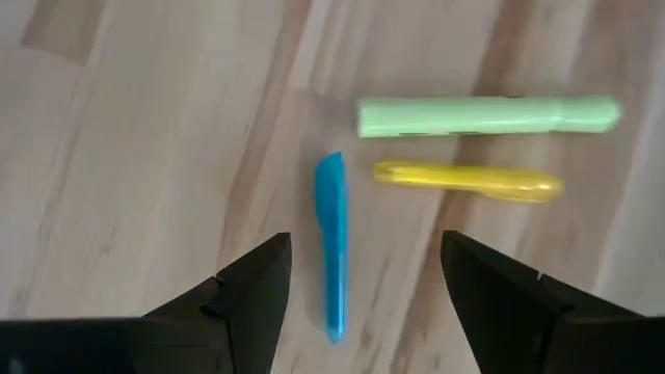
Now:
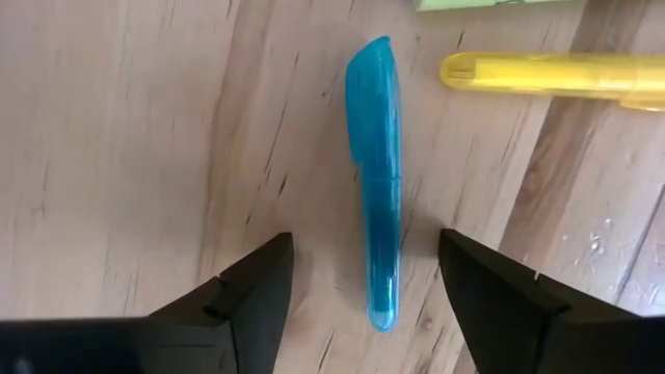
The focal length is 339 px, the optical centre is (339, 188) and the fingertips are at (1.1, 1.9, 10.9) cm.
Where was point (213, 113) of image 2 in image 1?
[229, 196]
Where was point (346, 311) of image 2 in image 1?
[311, 329]
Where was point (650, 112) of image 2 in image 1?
[502, 200]
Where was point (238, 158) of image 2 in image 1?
[241, 227]
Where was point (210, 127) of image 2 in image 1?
[226, 204]
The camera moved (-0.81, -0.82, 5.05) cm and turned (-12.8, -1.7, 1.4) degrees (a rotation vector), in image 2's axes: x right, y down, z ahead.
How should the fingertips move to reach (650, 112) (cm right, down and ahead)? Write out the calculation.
In image 1: (502, 200)
Lens distortion: small
Corrected for the turn = (502, 200) rotated by (12.8, 1.7, -1.4) degrees = (517, 119)
Parallax in x = 517 - 650 = -133 px
Pixels from centre = 517 - 339 = 178 px
Depth = (focal length * move right - pixels from centre * move ahead) / parallax = (339 * (-0.81) - 178 * 5.05) / (-133) = (-274.59 - 898.9) / (-133) = -1173.49 / (-133) = 8.8 cm
Right of the camera = (x - centre x) * depth / focal length = (650 - 339) * 8.8 / 339 = 8.1 cm
Down from the camera = (y - centre y) * depth / focal length = (112 - 188) * 8.8 / 339 = -2.0 cm
Offset = (right, down, depth) - fingertips = (8.1, -2.0, 8.8) - (1.1, 1.9, 10.9) = (7.0, -3.9, -2.1) cm
Between the fingers? no
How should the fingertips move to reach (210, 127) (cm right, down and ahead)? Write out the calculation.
In image 1: (226, 204)
Lens distortion: small
Corrected for the turn = (226, 204) rotated by (12.8, 1.7, -1.4) degrees = (235, 131)
Parallax in x = 235 - 210 = 25 px
Pixels from centre = 235 - 339 = -104 px
Depth = (focal length * move right - pixels from centre * move ahead) / parallax = (339 * (-0.81) - (-104) * 5.05) / 25 = (-274.59 - (-525.2)) / 25 = 250.61 / 25 = 10.0 cm
Right of the camera = (x - centre x) * depth / focal length = (210 - 339) * 10.0 / 339 = -3.8 cm
Down from the camera = (y - centre y) * depth / focal length = (127 - 188) * 10.0 / 339 = -1.8 cm
Offset = (right, down, depth) - fingertips = (-3.8, -1.8, 10.0) - (1.1, 1.9, 10.9) = (-4.9, -3.7, -0.9) cm
Between the fingers? no
